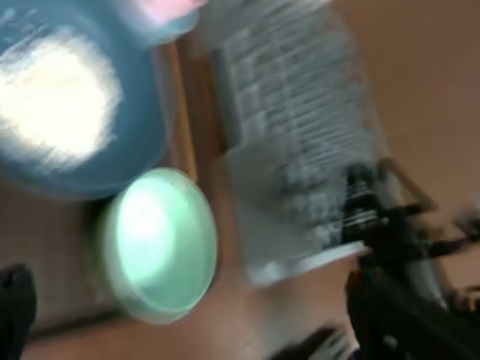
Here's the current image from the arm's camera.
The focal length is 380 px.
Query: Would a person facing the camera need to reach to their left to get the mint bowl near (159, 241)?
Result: No.
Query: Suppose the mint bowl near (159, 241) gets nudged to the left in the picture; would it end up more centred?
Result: No.
